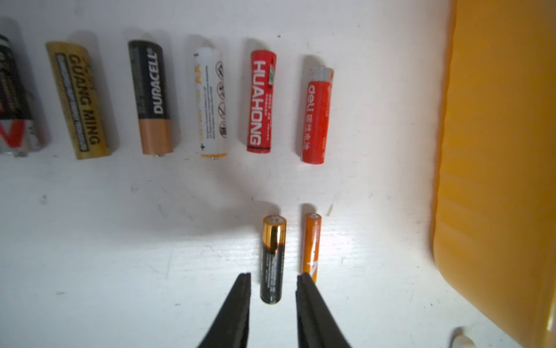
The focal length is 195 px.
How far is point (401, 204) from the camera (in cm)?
13.4
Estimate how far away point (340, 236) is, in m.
0.13
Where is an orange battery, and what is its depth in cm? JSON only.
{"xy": [311, 244], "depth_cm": 11.9}
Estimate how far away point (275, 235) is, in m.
0.11
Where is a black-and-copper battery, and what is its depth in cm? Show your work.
Location: (273, 258)
Endpoints: (262, 258), (283, 260)
Apparent span = √((283 - 262)² + (260 - 258)²) = 21 px
Actual span ≈ 1.3 cm
Depth = focal length · actual span / apparent span = 195 · 1.3 / 21 = 12.1 cm
